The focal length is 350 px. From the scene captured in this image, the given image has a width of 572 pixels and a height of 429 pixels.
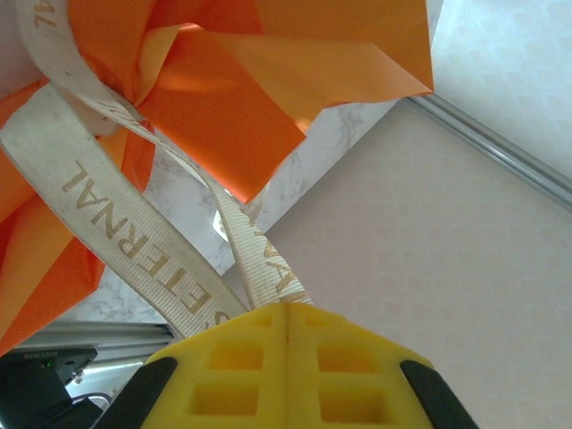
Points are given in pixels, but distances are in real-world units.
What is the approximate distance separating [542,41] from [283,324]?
606 mm

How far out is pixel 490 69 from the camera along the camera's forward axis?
1.919 feet

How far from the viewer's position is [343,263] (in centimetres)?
69.1

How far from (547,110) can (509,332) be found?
1.237 feet

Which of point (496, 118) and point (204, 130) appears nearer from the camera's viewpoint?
point (204, 130)

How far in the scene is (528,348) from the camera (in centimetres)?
59.0

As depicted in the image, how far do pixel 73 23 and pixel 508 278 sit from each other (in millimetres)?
717

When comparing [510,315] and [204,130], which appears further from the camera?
[510,315]

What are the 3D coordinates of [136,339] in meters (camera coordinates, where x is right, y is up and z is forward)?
(-0.252, -0.214, 0.590)

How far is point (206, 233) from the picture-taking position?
0.514m

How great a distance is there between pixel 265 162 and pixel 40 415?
1.312 ft

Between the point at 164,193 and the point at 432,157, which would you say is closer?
the point at 164,193

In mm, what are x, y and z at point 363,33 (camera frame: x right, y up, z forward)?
(59, 135, 262)

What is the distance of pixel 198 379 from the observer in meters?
0.059

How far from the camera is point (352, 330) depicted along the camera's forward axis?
7.5 centimetres

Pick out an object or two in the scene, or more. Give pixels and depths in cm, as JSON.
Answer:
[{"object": "cream ribbon", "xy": [134, 237], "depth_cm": 12.0}]

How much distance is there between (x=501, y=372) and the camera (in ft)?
1.925

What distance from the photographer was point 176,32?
0.560ft
